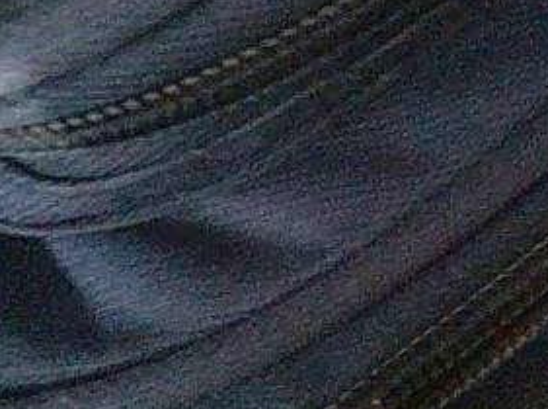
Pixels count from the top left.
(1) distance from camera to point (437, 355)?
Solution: about 9.3 cm
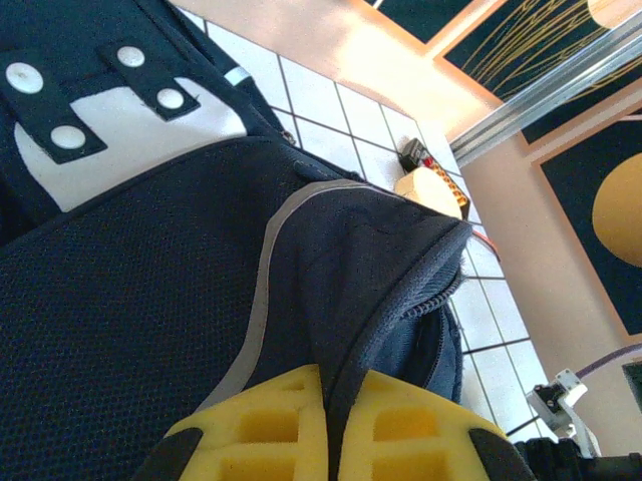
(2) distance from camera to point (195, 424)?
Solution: about 6.5 cm
